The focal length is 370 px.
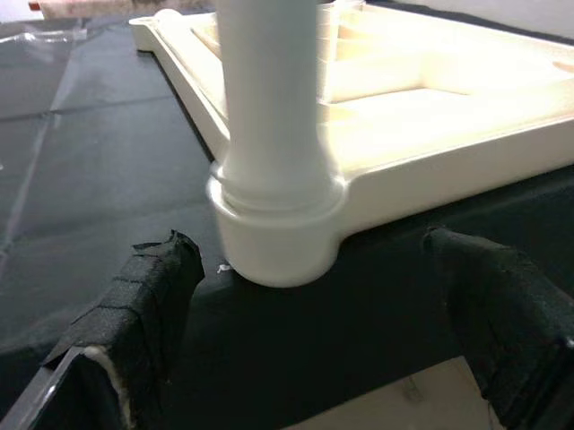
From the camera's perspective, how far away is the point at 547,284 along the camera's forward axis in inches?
2.68

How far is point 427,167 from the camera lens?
0.14m

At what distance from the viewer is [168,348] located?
7.8 centimetres

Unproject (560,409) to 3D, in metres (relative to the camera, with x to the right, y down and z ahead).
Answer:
(0.047, 0.034, 0.063)

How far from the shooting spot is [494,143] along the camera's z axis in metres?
0.15

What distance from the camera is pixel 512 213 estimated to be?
0.17 metres

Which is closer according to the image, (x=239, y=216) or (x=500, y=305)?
(x=500, y=305)

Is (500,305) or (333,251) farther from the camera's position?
(333,251)

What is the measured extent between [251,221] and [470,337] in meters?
0.07

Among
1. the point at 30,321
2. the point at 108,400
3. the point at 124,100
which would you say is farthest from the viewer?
the point at 124,100

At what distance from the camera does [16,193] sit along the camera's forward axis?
0.679 feet

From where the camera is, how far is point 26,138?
267 millimetres

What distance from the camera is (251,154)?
11.0cm

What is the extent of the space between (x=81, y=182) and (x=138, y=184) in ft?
0.12

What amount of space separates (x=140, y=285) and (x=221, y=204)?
54 millimetres

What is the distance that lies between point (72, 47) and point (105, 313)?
571 mm

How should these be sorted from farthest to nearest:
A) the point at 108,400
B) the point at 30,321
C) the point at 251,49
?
1. the point at 30,321
2. the point at 251,49
3. the point at 108,400

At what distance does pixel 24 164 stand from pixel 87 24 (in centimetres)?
53.3

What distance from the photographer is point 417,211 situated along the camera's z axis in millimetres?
154

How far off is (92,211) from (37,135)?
13.3 cm

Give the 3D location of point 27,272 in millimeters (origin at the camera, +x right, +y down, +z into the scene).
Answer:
(-113, 24, 154)

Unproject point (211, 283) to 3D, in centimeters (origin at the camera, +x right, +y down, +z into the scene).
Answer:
(-3.1, 2.6, 14.1)

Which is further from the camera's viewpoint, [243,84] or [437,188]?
[437,188]
